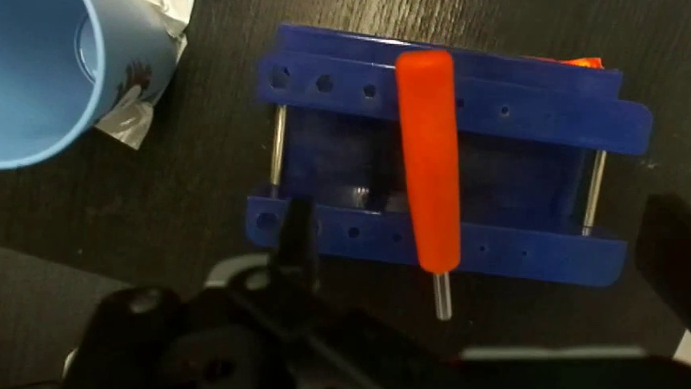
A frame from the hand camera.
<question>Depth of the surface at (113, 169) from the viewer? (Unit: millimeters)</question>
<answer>374 mm.</answer>
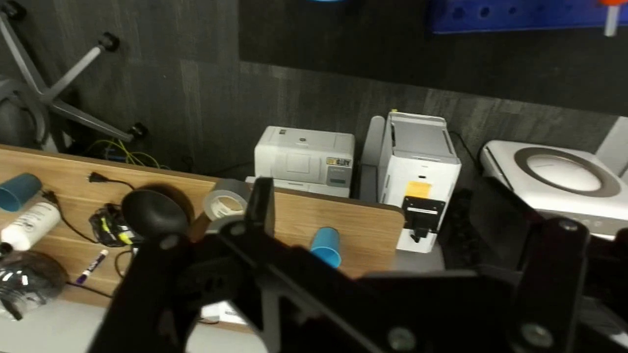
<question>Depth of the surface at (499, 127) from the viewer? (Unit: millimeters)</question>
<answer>1344 mm.</answer>
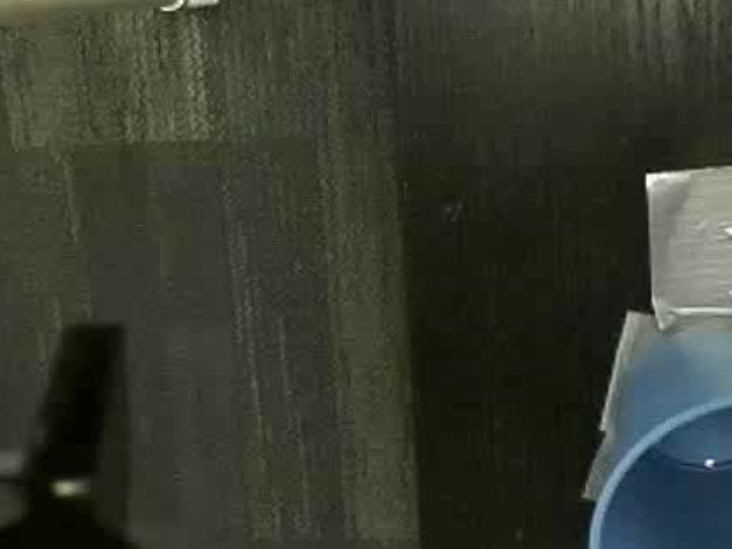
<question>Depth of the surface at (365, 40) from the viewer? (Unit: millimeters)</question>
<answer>1331 mm.</answer>
